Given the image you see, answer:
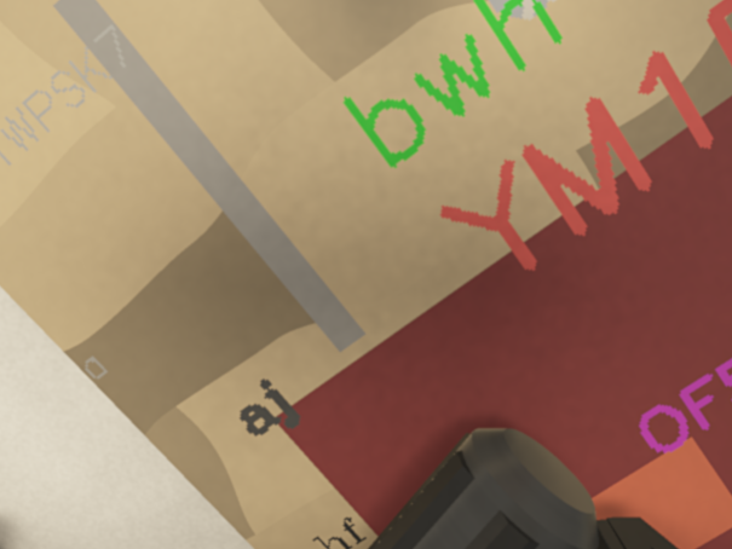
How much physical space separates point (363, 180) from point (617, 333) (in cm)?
4.2

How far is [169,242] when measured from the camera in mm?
85

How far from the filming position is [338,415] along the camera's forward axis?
0.305ft

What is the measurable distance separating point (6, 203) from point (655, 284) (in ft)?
0.290

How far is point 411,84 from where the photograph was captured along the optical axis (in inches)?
3.16

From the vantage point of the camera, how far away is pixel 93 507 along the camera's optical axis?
97 mm

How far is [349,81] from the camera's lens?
0.080 metres

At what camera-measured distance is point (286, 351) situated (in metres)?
0.090

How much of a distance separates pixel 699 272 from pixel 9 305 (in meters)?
0.096

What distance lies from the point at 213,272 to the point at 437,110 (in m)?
0.037

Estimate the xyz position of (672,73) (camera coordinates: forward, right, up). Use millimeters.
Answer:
(80, 39, 26)

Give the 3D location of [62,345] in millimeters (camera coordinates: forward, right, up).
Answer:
(89, -43, -10)

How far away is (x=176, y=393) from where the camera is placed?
9.1 centimetres

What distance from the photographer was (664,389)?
93 millimetres

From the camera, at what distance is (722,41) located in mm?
80

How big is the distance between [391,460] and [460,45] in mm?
59

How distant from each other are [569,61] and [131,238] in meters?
0.061

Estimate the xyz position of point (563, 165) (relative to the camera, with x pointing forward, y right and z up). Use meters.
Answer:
(0.083, 0.026, 0.014)
